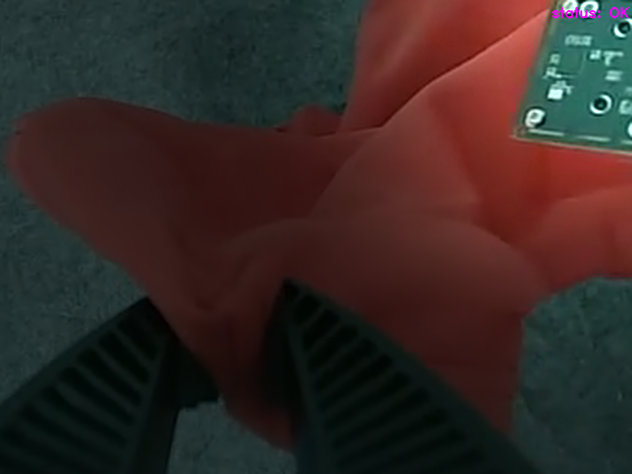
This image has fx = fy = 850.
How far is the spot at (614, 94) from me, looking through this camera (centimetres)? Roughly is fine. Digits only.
18
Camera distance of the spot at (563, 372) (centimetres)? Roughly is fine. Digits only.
29
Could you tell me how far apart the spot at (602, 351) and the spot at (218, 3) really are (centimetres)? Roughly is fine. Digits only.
19
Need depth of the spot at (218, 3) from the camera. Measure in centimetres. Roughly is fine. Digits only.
33
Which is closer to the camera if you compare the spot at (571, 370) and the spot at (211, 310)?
spot at (211, 310)
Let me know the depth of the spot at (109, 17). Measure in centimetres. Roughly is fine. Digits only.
34
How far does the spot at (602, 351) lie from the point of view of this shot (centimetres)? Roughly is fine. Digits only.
29
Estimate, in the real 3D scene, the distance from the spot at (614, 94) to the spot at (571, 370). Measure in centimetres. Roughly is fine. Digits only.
13
